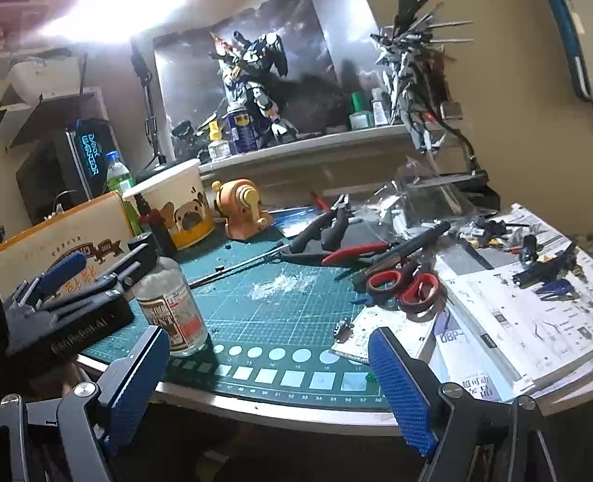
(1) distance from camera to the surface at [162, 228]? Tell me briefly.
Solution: It's about 19.4 in away.
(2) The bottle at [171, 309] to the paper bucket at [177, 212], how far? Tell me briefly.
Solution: Close to 12.9 in.
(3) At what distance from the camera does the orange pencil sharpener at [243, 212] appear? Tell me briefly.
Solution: Close to 19.3 in.
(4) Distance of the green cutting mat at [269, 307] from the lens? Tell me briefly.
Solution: The green cutting mat at [269, 307] sits about 11.5 in away.
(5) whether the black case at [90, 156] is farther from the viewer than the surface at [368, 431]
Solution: yep
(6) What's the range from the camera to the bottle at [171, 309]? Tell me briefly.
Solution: I'd estimate 8.8 in.
